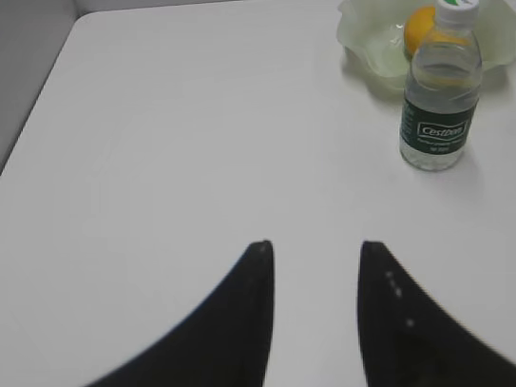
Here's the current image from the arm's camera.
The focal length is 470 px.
Taken left-right from the claw, the bottle @ (439, 92) is located 11 cm to the right.
